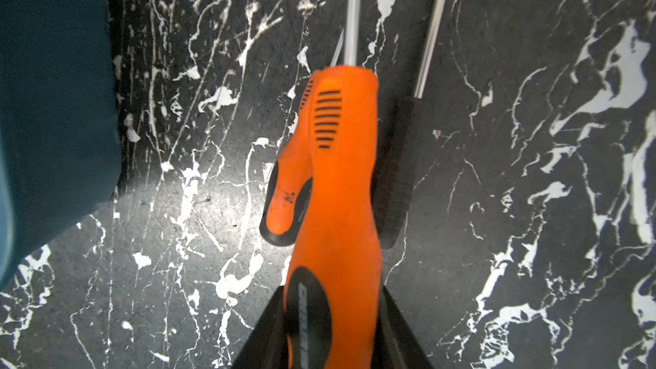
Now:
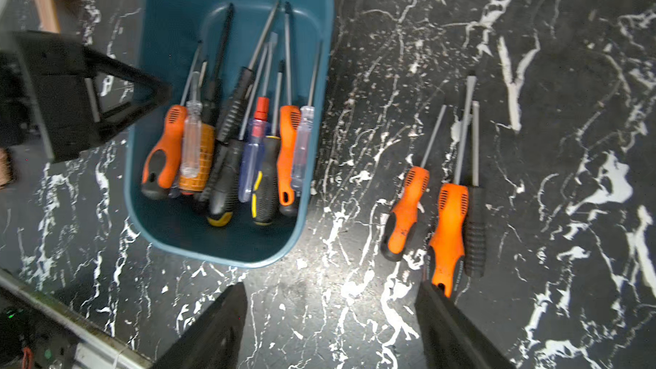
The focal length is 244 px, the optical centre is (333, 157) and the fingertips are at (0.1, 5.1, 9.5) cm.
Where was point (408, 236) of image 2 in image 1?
[297, 203]
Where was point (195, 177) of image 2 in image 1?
out of view
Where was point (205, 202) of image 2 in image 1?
out of view
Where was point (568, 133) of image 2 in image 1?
out of view
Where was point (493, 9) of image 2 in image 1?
out of view
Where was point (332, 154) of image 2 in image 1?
[154, 58]
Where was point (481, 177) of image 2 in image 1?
[428, 84]
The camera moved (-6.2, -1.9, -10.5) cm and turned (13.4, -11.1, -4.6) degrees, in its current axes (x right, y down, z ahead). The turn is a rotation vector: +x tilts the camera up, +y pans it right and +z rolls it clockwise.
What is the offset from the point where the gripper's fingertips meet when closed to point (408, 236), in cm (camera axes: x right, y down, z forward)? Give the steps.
Match in image 1: (297, 203)
Lens distortion: small
Without the rotation = (297, 203) rotated by (-13.4, 11.1, 4.6) degrees = (338, 264)
Shift in x = 338 - 408 = -70 px
Pixels from centre = 338 - 333 = 5 px
Depth = (focal length × move right - pixels from centre × move ahead) / shift = (244 × (-6.2) - 5 × (-10.5)) / (-70) = (-1512.8 - (-52.5)) / (-70) = -1460.3 / (-70) = 20.9 cm
Right of the camera ≈ 6.4 cm
Down from the camera ≈ 6.3 cm
Offset = (right, down, depth) - fingertips = (6.4, 6.3, 20.9) - (0.1, 5.1, 9.5) = (6.3, 1.2, 11.4) cm
Is that point where the fingertips would close? no
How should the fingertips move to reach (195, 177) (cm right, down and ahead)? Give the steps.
Match in image 1: out of view, so can't triangulate
Depth ≈ 23.3 cm
Right of the camera = (x - centre x) × depth / focal length = (195 - 333) × 23.3 / 244 = -13.2 cm
Down from the camera = (y - centre y) × depth / focal length = (177 - 157) × 23.3 / 244 = 1.9 cm
Offset = (right, down, depth) - fingertips = (-13.2, 1.9, 23.3) - (0.1, 5.1, 9.5) = (-13.3, -3.2, 13.8) cm
Is that point where the fingertips would close? no
